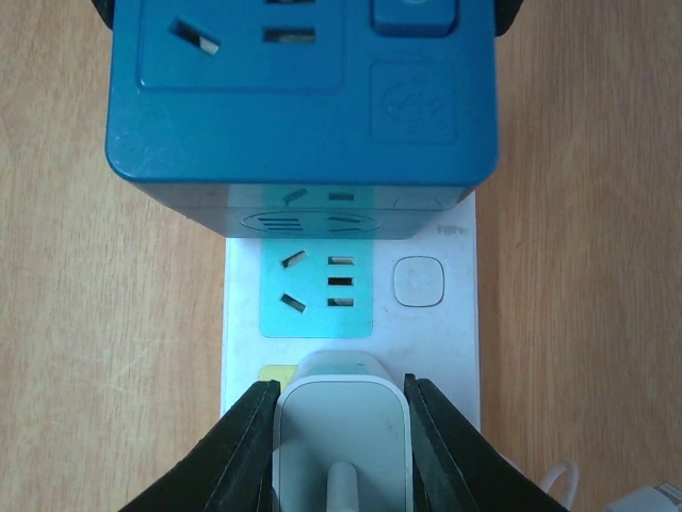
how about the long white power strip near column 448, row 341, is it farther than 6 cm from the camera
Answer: Yes
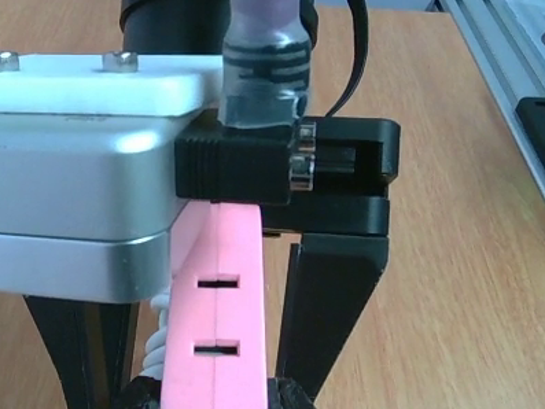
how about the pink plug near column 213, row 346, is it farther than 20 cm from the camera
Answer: No
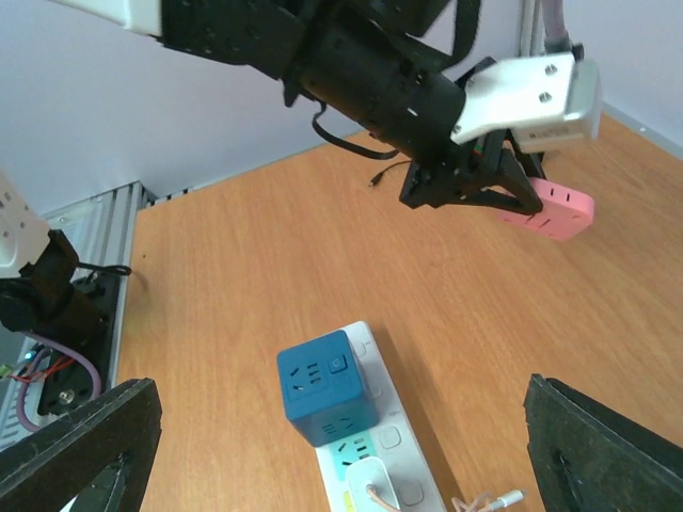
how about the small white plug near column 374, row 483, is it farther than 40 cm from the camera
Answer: No
